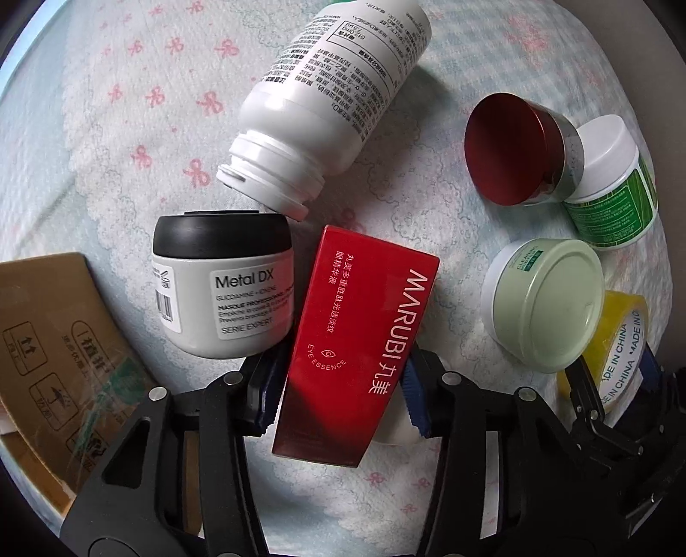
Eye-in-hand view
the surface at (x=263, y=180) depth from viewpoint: 7.6 cm
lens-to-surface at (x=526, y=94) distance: 10.9 cm
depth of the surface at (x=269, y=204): 7.9 cm
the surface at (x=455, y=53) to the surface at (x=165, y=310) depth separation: 3.6 cm
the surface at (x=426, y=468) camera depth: 13.4 cm
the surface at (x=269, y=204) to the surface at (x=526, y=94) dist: 16.4 cm
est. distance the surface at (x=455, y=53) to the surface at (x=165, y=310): 18.2 cm
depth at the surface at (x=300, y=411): 8.7 cm
